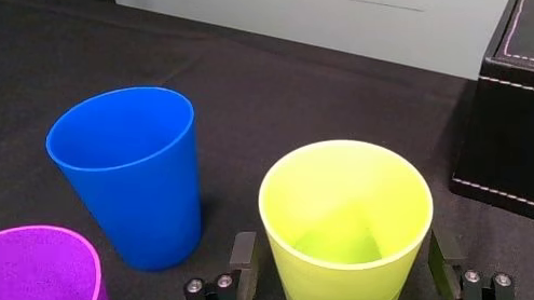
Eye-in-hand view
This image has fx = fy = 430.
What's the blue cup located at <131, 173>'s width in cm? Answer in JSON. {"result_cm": 5.8}
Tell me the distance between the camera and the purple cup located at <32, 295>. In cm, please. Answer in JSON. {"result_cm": 15.5}
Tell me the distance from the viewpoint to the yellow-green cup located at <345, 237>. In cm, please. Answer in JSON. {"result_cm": 18.9}
